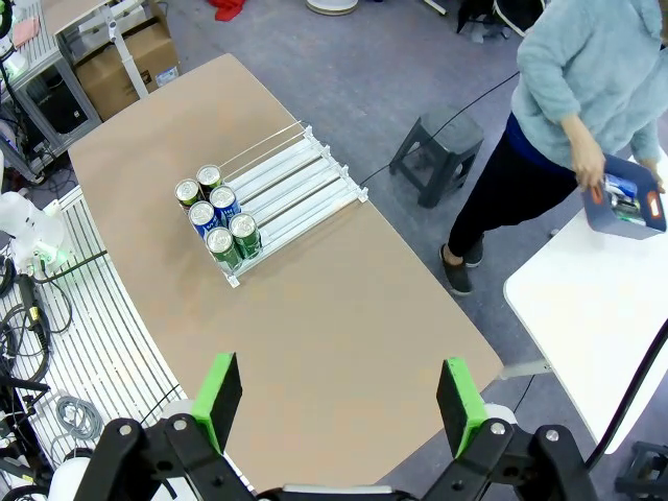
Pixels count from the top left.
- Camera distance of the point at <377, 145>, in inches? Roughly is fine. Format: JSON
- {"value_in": 80}
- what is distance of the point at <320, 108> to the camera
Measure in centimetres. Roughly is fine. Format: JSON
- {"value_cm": 208}
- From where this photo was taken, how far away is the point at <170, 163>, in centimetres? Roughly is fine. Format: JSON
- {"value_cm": 90}
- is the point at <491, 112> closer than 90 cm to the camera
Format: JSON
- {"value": false}
